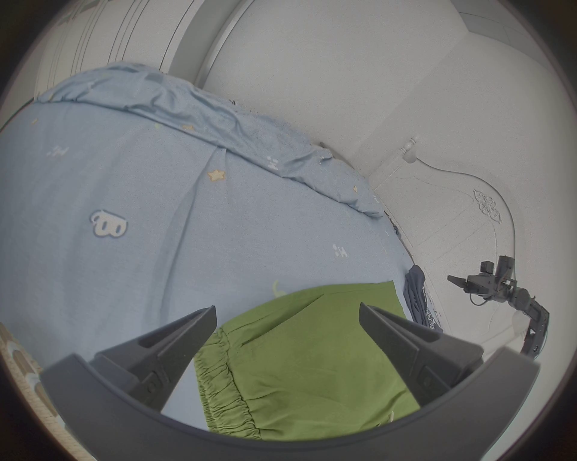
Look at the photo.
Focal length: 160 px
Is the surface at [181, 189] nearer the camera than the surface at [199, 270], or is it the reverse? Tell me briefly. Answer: The closer one is the surface at [199, 270].
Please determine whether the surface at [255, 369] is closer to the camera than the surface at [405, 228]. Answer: Yes.
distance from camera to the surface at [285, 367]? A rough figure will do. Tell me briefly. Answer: 13 centimeters from the camera.
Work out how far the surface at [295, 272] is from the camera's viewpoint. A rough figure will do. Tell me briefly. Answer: Approximately 23 centimeters.
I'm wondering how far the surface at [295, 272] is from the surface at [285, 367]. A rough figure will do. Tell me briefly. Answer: It's about 13 centimeters.
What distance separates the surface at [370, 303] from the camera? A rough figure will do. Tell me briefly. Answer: Roughly 29 centimeters from the viewpoint.
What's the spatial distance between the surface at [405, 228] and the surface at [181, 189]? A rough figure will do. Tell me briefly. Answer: Close to 113 centimeters.
